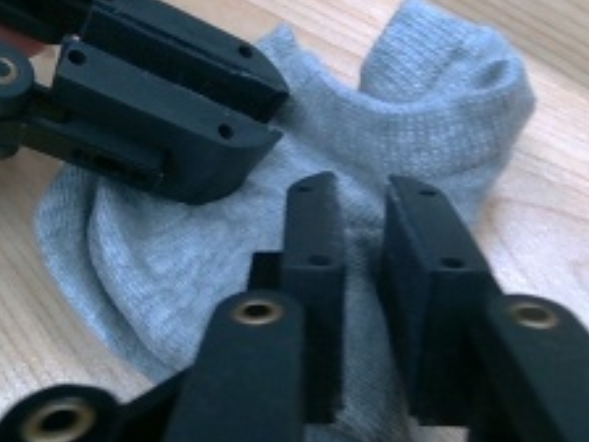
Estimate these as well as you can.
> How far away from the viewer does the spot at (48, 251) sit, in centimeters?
10.2cm
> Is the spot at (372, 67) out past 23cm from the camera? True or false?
False
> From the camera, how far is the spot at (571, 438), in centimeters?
4.8cm
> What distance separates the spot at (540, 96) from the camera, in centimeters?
13.9cm
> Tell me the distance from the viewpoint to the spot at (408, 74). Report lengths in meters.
0.095m
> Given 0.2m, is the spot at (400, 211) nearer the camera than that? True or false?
True
